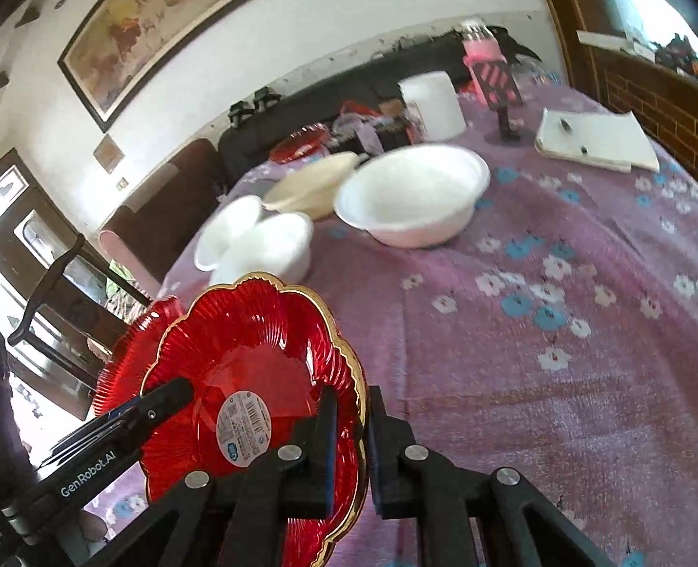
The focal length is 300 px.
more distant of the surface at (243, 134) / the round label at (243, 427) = the surface at (243, 134)
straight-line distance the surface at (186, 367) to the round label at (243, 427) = 6 centimetres
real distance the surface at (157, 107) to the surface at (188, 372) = 226 centimetres
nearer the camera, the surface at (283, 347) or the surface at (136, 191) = the surface at (283, 347)
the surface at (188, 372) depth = 18 centimetres
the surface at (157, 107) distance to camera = 152 centimetres
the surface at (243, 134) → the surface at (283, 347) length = 171 centimetres
